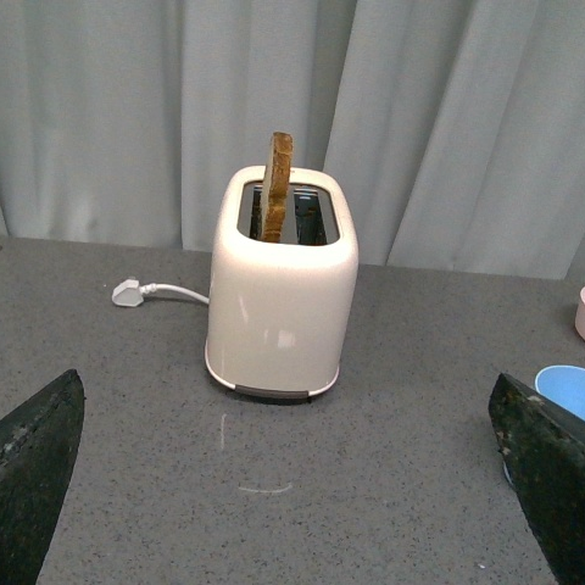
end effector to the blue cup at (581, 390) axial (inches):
9
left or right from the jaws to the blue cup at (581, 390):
right
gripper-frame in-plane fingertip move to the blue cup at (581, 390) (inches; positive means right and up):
(11, -8)
